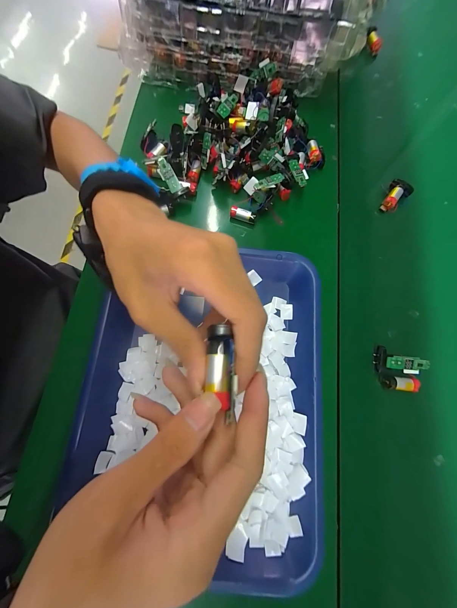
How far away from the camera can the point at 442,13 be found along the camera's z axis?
54.9 cm

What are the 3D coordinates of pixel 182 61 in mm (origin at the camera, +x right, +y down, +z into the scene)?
(-71, -376, 370)

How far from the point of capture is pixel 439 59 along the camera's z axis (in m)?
0.584

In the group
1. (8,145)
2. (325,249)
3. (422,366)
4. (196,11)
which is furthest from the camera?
(325,249)

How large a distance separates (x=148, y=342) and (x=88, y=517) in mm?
196

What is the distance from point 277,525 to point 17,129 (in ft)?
1.489

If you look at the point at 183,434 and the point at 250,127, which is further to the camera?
the point at 250,127

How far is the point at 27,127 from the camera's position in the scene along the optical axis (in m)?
0.225

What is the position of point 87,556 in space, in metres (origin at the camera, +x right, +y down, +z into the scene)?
(-0.057, 0.101, 0.096)

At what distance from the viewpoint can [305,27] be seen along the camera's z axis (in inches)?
12.58

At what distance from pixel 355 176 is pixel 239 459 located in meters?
0.859

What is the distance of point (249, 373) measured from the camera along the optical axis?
0.130 metres

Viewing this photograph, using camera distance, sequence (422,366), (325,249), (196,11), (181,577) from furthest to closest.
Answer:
(325,249), (196,11), (422,366), (181,577)

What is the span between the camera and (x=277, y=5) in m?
0.307

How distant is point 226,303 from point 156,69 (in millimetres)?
503

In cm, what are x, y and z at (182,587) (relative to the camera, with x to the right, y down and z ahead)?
(-1.7, 10.3, 8.7)

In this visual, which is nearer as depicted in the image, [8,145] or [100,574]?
[100,574]

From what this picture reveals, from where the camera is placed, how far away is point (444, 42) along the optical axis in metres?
0.567

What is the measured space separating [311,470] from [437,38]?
3.133ft

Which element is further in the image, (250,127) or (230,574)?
(250,127)

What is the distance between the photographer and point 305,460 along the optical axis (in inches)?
9.69

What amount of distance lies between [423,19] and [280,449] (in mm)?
957

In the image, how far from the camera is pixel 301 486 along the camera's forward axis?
24.0cm
